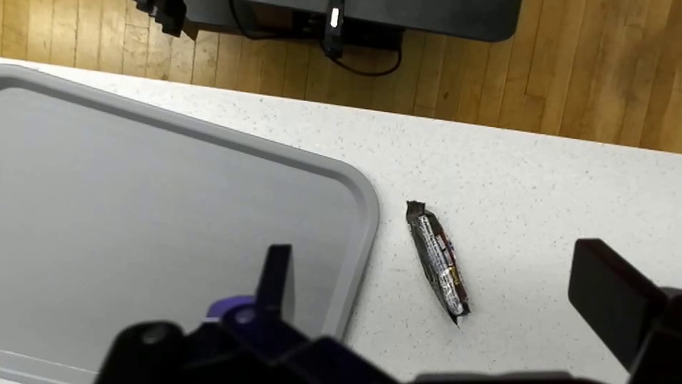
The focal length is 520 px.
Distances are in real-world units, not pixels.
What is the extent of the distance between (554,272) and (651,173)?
145 millimetres

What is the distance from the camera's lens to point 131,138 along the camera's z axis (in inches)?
19.78

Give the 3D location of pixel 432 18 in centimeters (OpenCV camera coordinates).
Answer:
(10.3, -19.4, 58.7)

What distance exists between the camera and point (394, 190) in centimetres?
53.1

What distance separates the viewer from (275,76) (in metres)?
1.344

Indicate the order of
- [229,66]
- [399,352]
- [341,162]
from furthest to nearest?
[229,66], [399,352], [341,162]

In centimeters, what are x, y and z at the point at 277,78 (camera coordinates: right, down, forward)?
(-16.5, -29.4, 134.4)

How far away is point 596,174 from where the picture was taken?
0.545 meters

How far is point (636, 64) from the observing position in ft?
4.577

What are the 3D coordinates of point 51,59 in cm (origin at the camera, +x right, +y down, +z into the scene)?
(-72.8, -33.2, 130.1)

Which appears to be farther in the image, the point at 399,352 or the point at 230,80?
the point at 230,80

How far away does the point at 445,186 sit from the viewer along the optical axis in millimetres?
535

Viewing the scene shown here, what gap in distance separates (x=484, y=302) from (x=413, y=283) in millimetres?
80

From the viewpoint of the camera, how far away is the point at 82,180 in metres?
0.505

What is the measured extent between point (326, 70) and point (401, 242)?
0.894m

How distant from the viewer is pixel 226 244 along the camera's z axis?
52.4 centimetres

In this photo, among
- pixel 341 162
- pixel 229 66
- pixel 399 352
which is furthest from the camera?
pixel 229 66

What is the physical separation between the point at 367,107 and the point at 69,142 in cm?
94.8

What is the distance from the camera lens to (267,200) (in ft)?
1.709

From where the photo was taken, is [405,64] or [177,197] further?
[405,64]

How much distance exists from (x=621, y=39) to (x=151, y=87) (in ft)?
4.306

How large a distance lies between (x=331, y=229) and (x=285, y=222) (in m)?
0.047

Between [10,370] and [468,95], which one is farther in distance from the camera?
[468,95]
